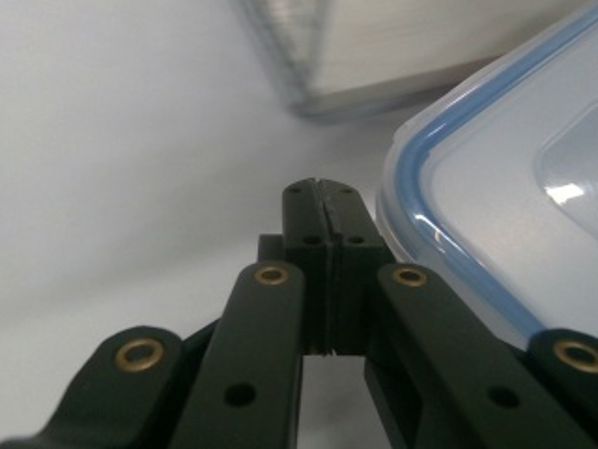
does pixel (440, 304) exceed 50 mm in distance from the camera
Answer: Yes
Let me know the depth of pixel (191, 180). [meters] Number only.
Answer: 0.144
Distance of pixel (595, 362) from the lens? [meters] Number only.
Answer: 0.060
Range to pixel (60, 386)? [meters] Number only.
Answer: 0.109
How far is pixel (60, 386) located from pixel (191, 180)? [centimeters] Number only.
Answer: 7.5
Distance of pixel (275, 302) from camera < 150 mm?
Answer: Yes
